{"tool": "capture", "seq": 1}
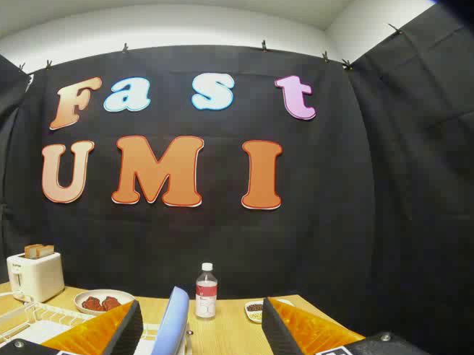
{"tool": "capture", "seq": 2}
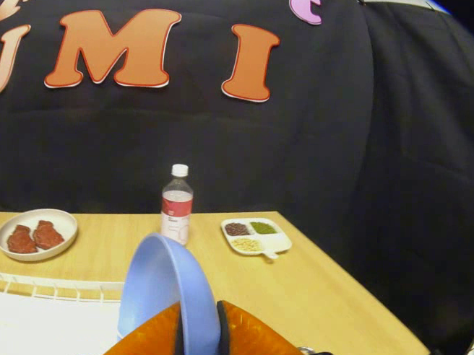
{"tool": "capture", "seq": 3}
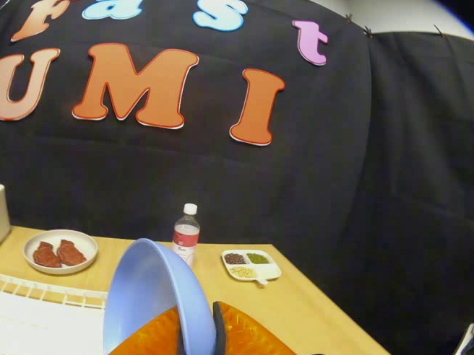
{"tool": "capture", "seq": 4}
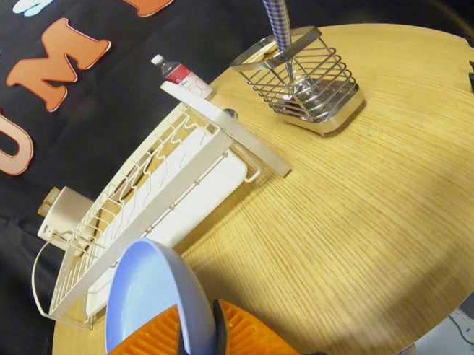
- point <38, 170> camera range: 72.1 cm
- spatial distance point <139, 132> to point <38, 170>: 48.2 cm
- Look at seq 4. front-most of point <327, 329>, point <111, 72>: point <327, 329>
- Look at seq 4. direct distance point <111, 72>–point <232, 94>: 44.6 cm
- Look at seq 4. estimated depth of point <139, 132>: 77.6 cm
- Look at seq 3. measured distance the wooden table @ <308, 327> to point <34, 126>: 98.0 cm
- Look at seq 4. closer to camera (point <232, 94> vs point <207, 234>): point <207, 234>
